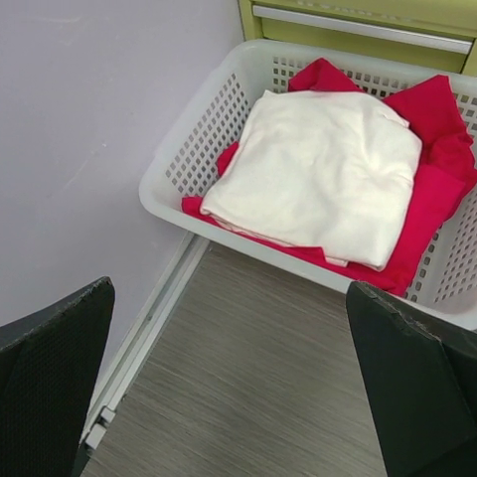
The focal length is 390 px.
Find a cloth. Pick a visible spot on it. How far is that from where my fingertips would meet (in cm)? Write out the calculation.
Where the fingertips would meet: at (233, 288), depth ≈ 14.9 cm
Cloth: at (331, 186), depth ≈ 41.4 cm
Forward = object depth - fingertip depth = 41.4 - 14.9 = 26.5 cm
Right of the fingertips ≈ 9.8 cm
Down from the fingertips ≈ -7.6 cm
Straight-line distance = √(forward² + right² + down²) = √(26.5² + 9.8² + (-7.6)²) = 29.3 cm
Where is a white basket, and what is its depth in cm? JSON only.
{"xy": [472, 257], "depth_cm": 34.8}
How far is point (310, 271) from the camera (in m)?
0.34
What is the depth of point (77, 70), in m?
0.30
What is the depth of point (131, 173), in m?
0.40
